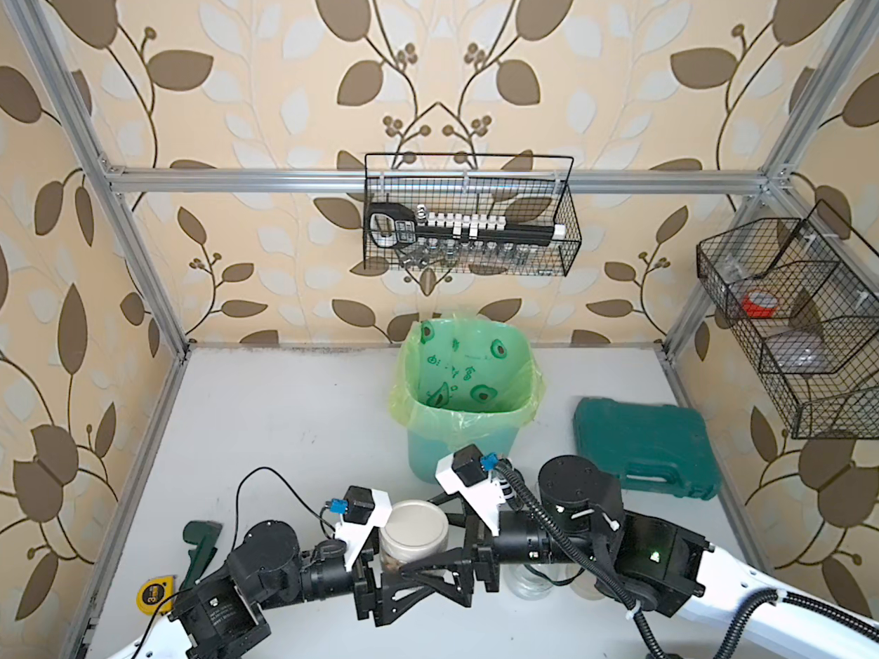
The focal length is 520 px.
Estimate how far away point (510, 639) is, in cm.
82.3
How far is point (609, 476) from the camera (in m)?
0.473
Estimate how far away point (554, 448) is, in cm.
104.9
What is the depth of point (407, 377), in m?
0.827
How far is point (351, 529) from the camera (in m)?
0.551
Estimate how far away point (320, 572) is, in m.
0.574
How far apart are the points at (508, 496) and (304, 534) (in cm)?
23.2
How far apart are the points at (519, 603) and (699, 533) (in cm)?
42.9
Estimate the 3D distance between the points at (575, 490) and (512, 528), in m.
0.096
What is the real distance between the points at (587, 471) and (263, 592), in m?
0.350
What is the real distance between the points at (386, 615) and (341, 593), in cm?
5.6
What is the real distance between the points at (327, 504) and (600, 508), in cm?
26.8
